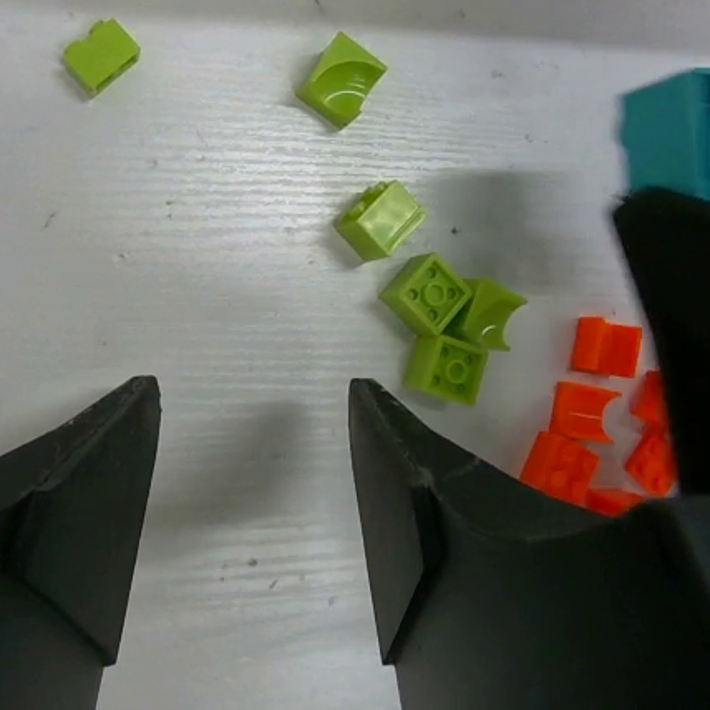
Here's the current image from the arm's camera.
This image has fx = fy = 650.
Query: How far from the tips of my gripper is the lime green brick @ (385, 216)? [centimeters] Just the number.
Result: 5.5
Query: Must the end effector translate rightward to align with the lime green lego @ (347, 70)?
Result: yep
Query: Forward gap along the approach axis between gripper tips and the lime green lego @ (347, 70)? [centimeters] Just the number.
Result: 7.3
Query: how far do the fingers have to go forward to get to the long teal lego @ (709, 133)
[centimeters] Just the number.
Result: 3.3
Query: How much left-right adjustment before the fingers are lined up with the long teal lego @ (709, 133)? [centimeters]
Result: 9.4 right
